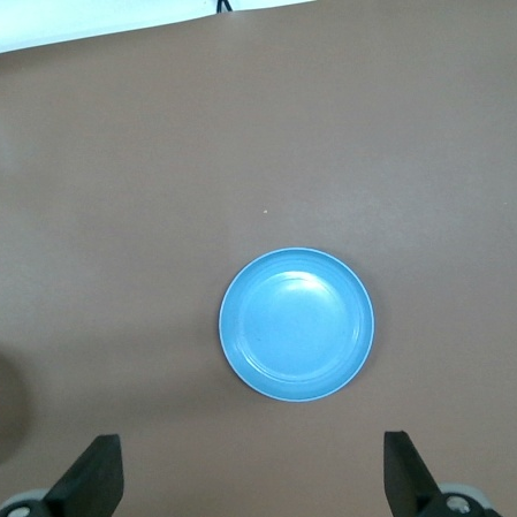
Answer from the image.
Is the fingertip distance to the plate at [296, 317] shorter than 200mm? No.
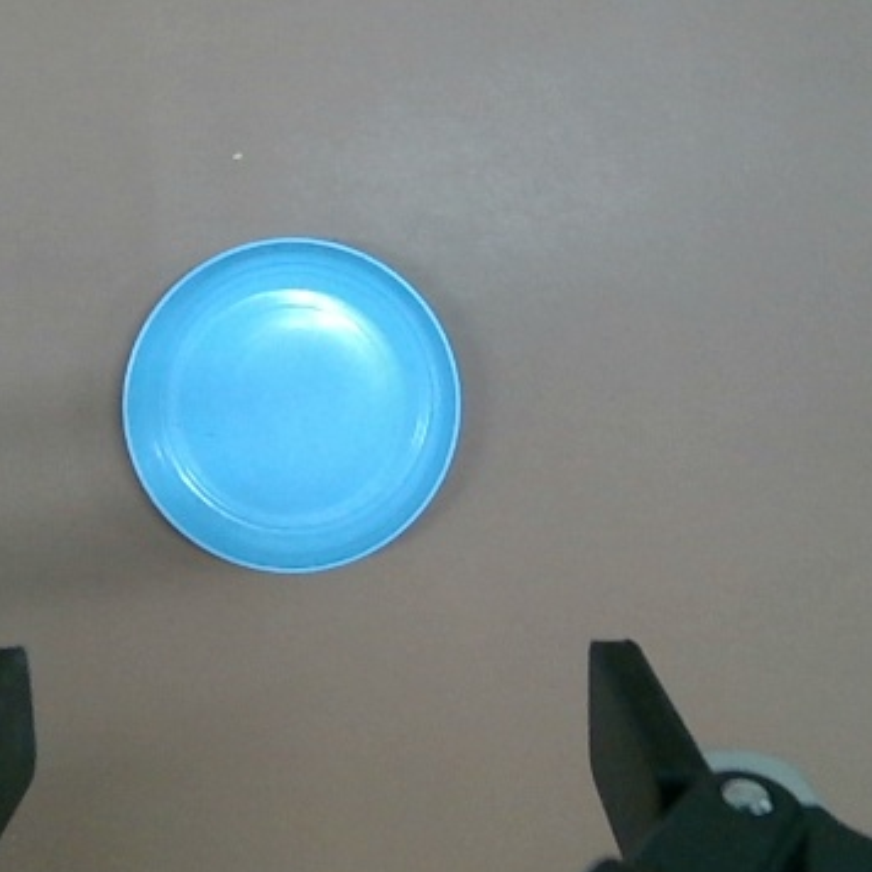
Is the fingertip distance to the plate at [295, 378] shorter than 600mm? Yes.
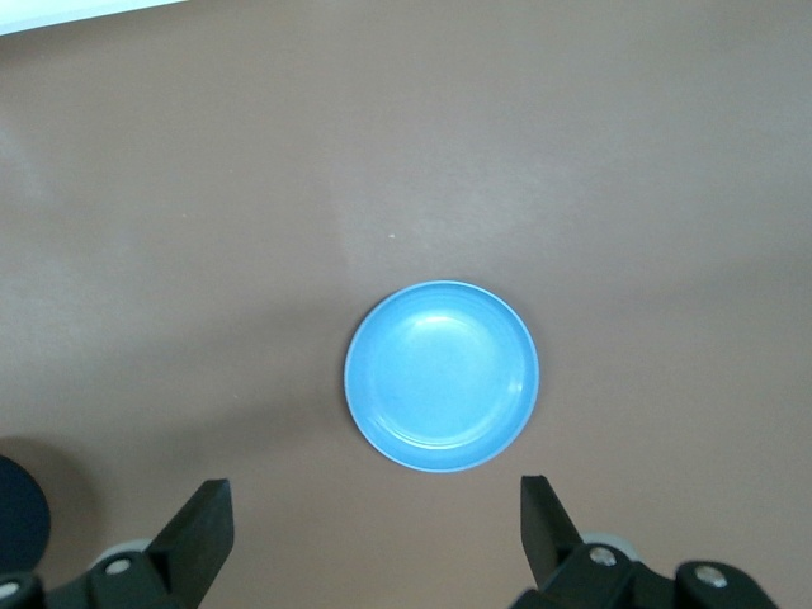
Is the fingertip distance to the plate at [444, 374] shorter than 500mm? Yes.
